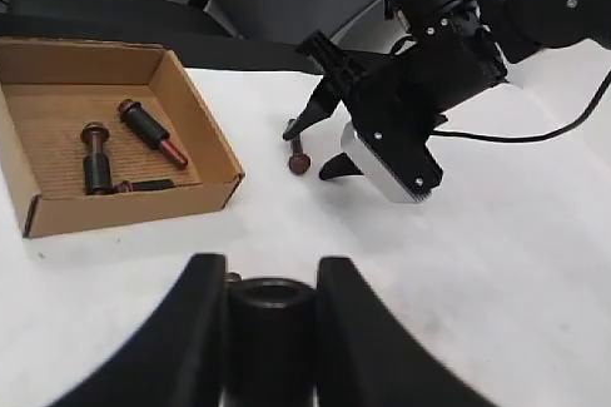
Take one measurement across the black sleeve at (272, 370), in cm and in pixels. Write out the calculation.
Physical size ≈ 1.5 cm
Edges: (227, 368), (315, 372)
Size in pixels = √((315 - 227)² + (372 - 368)²) = 88 px
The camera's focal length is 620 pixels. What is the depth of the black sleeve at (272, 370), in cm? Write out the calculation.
Distance from the camera = focal length × physical size / size in pixels = 620 × 1.5 / 88 = 10.6 cm
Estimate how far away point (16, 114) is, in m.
0.462
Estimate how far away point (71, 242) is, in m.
0.400
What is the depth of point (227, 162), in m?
0.465
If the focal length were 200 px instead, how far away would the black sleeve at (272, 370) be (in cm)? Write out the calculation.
Distance from the camera = focal length × physical size / size in pixels = 200 × 1.5 / 88 = 3.4 cm
